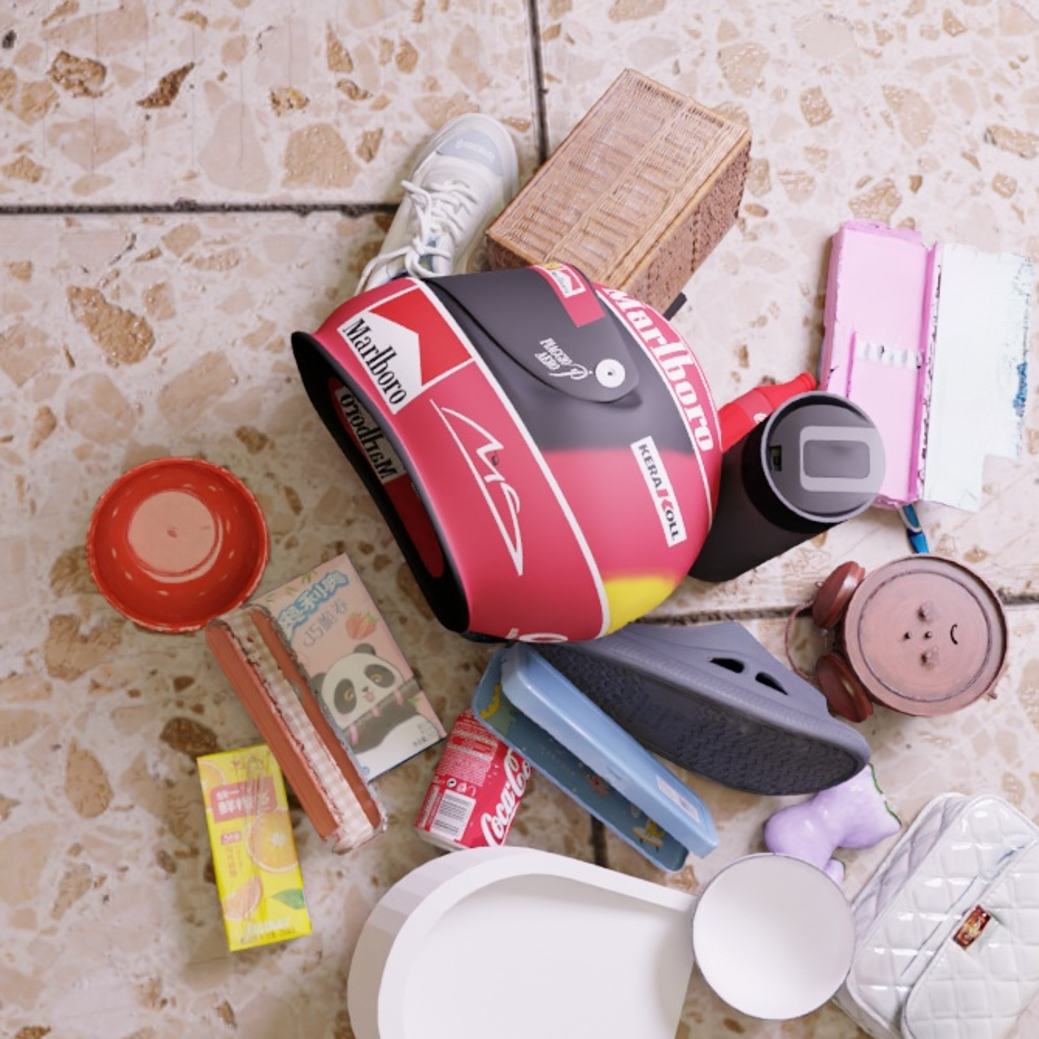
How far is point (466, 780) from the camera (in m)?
0.97
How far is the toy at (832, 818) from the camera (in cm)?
104.9
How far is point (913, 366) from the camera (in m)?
1.09
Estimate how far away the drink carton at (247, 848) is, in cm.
98.6
